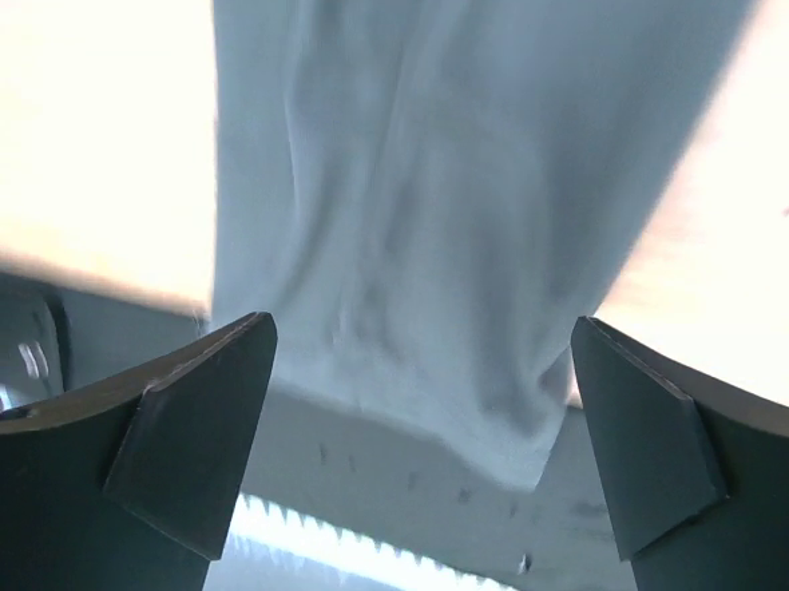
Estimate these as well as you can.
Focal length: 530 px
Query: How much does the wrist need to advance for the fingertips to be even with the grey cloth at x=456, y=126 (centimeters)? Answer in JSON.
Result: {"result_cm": 9.3}
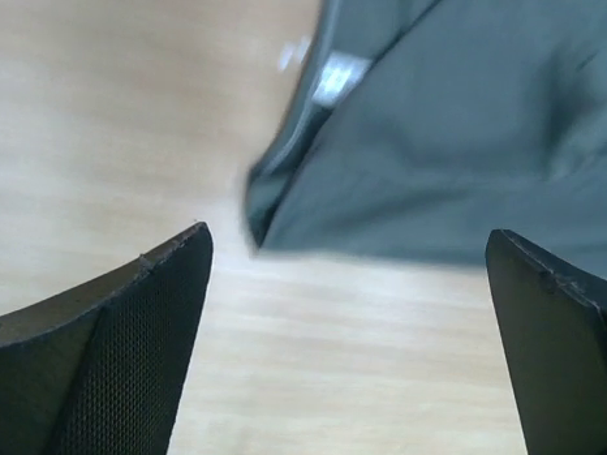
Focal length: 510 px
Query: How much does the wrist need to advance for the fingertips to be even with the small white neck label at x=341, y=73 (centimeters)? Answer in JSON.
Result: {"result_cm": 15.0}
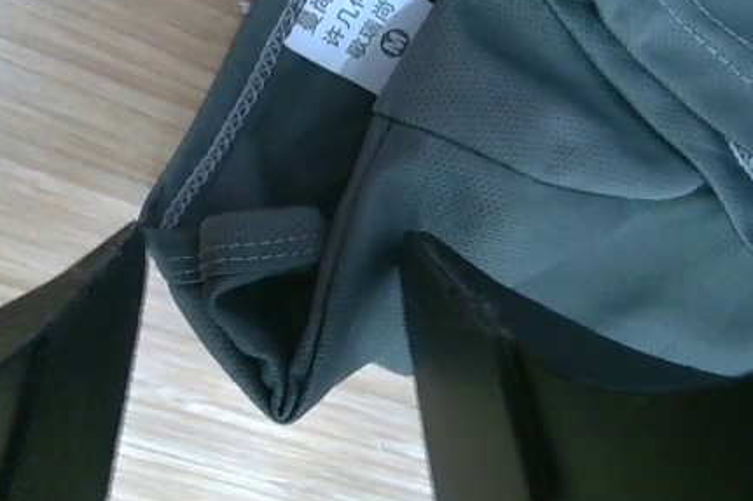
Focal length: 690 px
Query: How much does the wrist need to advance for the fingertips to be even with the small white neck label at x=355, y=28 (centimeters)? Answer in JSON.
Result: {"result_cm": 3.9}
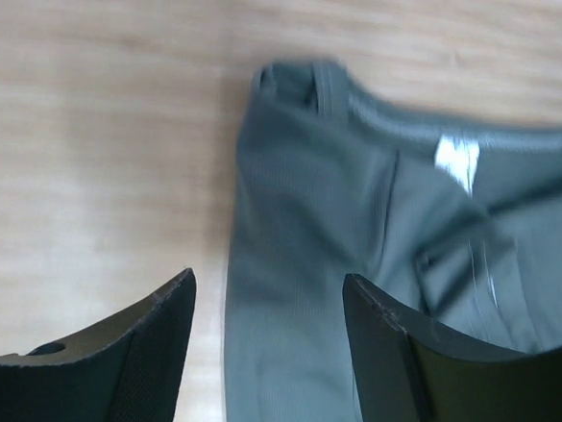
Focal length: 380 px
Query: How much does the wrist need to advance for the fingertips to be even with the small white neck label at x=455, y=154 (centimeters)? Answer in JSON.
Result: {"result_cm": 5.3}
